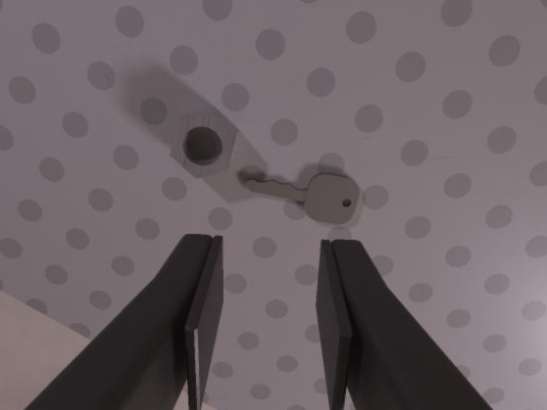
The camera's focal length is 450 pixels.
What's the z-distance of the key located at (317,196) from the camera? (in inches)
8.0
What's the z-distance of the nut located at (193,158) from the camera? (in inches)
7.6
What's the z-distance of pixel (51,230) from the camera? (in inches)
8.6
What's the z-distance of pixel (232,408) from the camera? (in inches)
10.2
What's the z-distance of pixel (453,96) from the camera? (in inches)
7.4
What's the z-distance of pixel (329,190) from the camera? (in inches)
8.0
